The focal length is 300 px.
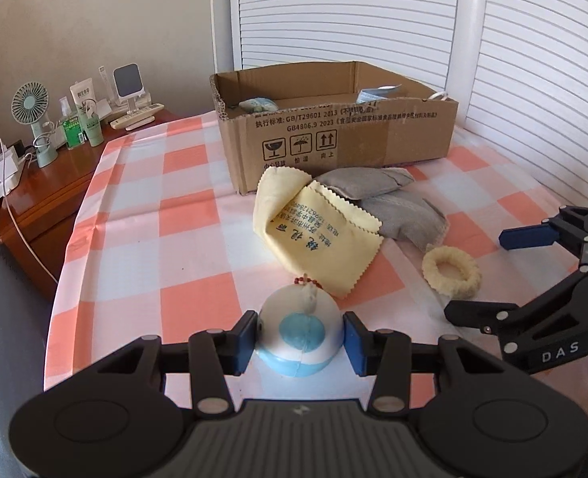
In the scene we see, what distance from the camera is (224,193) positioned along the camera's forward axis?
0.282 metres

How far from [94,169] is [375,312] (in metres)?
0.541

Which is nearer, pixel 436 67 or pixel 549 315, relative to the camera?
pixel 549 315

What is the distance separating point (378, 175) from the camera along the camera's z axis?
24.6 cm

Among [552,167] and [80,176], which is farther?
[80,176]

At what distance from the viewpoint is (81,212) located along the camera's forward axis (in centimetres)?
27.8

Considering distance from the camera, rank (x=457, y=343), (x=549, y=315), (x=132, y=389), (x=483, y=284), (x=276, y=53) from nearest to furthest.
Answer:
(x=132, y=389), (x=457, y=343), (x=549, y=315), (x=483, y=284), (x=276, y=53)

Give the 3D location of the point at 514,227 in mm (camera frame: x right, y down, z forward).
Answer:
(220, -13, 240)

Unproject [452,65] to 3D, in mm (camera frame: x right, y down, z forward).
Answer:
(276, -307, 407)

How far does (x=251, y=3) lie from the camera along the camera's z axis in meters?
0.711

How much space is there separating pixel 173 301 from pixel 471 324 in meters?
0.197

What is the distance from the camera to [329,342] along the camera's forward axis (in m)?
0.126

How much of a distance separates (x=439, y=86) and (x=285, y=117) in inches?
17.12

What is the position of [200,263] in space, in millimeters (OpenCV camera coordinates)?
(-71, 18, 219)

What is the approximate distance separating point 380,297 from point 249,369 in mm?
97

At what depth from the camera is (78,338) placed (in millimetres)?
162

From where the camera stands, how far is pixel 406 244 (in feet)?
0.743

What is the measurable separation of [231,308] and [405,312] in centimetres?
11.4

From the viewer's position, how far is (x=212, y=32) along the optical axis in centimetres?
81.7

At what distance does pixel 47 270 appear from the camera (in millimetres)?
431

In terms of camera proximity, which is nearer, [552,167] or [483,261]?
[483,261]

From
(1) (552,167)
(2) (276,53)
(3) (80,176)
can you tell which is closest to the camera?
(1) (552,167)

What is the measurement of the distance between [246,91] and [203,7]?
2.150 ft
